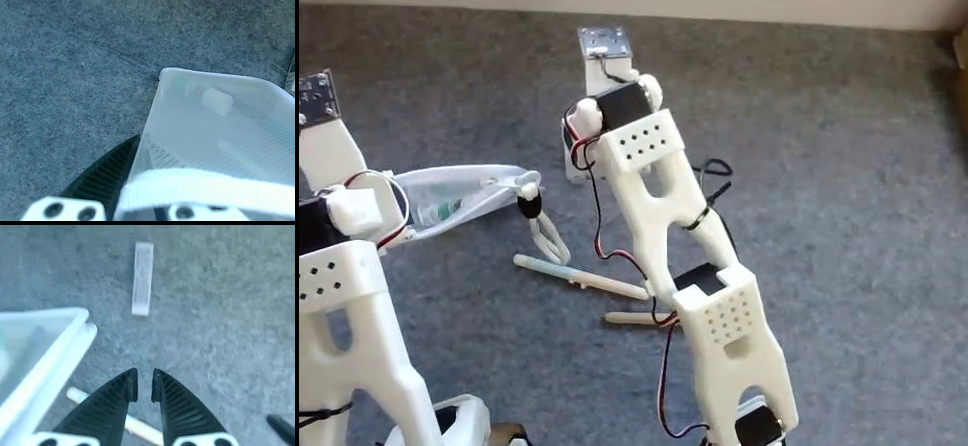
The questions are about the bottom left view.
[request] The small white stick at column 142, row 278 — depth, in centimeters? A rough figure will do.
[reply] Roughly 20 cm.
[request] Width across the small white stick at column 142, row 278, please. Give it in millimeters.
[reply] Best guess: 17 mm.
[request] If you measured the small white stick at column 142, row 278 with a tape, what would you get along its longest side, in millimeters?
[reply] 67 mm.
